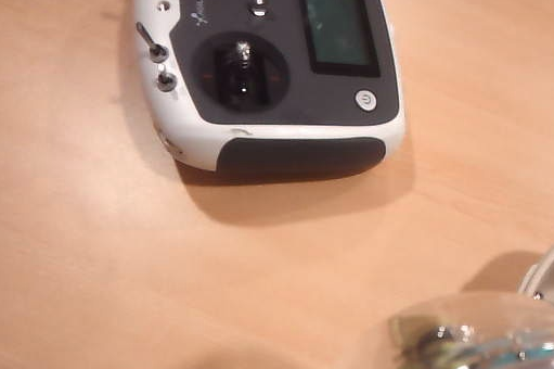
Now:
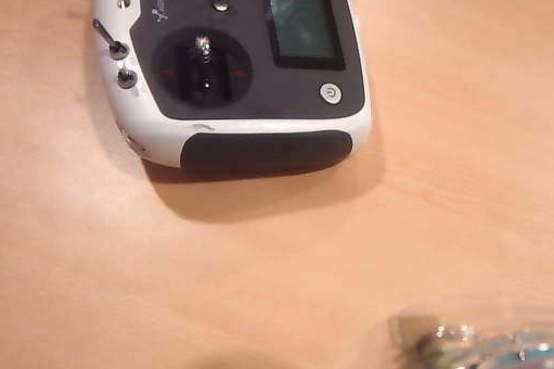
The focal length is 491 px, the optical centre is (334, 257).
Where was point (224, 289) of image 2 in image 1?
[255, 293]
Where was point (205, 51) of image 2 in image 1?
[245, 56]
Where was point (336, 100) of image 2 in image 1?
[371, 107]
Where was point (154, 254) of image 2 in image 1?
[186, 256]
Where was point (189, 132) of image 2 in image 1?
[227, 137]
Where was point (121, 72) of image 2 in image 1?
[162, 75]
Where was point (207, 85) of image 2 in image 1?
[244, 89]
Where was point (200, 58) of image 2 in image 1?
[238, 62]
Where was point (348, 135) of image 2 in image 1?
[382, 142]
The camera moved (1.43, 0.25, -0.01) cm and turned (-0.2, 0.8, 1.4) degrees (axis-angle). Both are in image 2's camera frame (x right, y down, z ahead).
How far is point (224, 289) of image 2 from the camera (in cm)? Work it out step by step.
Same point in image 1: (255, 293)
Lens distortion: small
Corrected for the turn = (255, 293) rotated by (0.2, -0.8, -1.4) degrees = (249, 293)
Disparity in x = 249 - 224 = 25 px
Pixels from centre = 249 - 334 = -85 px
Depth = (focal length * move right - pixels from centre * move ahead) / disparity = (491 * 1.43 - (-85) * (-0.01)) / 25 = (702.13 - 0.85) / 25 = 701.28 / 25 = 28.1 cm
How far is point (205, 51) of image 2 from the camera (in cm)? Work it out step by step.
Same point in image 1: (245, 56)
Lens distortion: small
Corrected for the turn = (245, 56) rotated by (0.2, -0.8, -1.4) degrees = (233, 56)
Disparity in x = 233 - 205 = 28 px
Pixels from centre = 233 - 334 = -101 px
Depth = (focal length * move right - pixels from centre * move ahead) / disparity = (491 * 1.43 - (-101) * (-0.01)) / 28 = (702.13 - 1.01) / 28 = 701.12 / 28 = 25.0 cm
